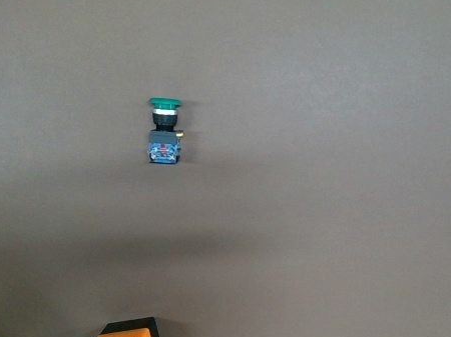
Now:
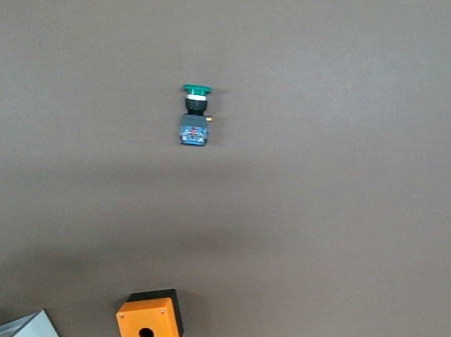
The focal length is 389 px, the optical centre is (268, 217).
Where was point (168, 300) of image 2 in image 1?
[146, 331]
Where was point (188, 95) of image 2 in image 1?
[156, 110]
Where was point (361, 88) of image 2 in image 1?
[344, 94]
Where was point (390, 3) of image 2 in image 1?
[372, 0]
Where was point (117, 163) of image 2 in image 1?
[84, 185]
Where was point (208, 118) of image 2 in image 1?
[179, 133]
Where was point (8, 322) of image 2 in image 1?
out of view
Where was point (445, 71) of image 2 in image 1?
[435, 72]
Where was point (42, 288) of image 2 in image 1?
[10, 322]
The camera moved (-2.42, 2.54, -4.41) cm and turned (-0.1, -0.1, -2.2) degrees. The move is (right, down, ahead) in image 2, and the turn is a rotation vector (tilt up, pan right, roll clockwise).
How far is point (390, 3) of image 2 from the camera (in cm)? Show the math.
Match in image 1: (372, 0)
Lens distortion: small
Corrected for the turn = (372, 0) rotated by (0.1, 0.1, 2.2) degrees = (381, 3)
Parallax in x = 381 - 390 = -9 px, too small to triangulate
Depth by eye ≈ 50.5 cm
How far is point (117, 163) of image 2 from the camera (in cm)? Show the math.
Match in image 1: (84, 185)
Lens distortion: small
Corrected for the turn = (84, 185) rotated by (0.1, 0.1, 2.2) degrees = (86, 177)
Parallax in x = 86 - 117 = -31 px
Pixels from centre = 86 - 268 = -182 px
Depth = (focal length × move right - pixels from centre × move ahead) / parallax = (389 × (-2.42) - (-182) × (-4.41)) / (-31) = (-941.38 - 802.62) / (-31) = -1744 / (-31) = 56.3 cm
